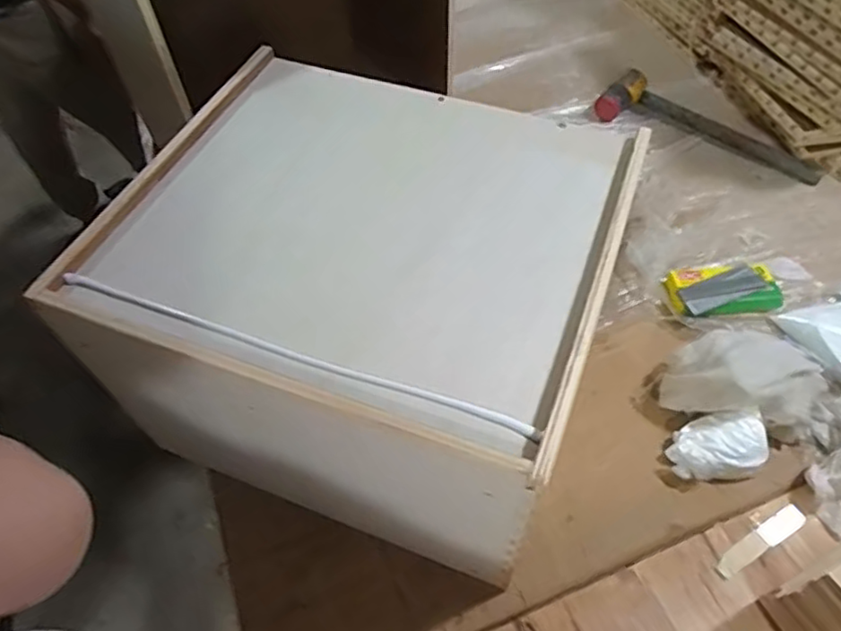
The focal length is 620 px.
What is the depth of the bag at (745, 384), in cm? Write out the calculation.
Opposite edges: (660, 379), (833, 427)
Physical size ≈ 19.0 cm
Size in the image = √((833 - 660)² + (427 - 379)²) = 180 px
Depth = focal length × physical size / size in the image = 620 × 19.0 / 180 = 65.4 cm
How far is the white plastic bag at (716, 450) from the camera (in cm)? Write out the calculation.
Opposite edges: (664, 452), (768, 442)
Physical size ≈ 10.7 cm
Size in the image = √((768 - 664)² + (452 - 442)²) = 104 px
Depth = focal length × physical size / size in the image = 620 × 10.7 / 104 = 63.8 cm
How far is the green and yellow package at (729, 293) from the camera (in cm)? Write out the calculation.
Opposite edges: (666, 293), (779, 285)
Physical size ≈ 13.8 cm
Size in the image = √((779 - 666)² + (293 - 285)²) = 113 px
Depth = focal length × physical size / size in the image = 620 × 13.8 / 113 = 75.7 cm
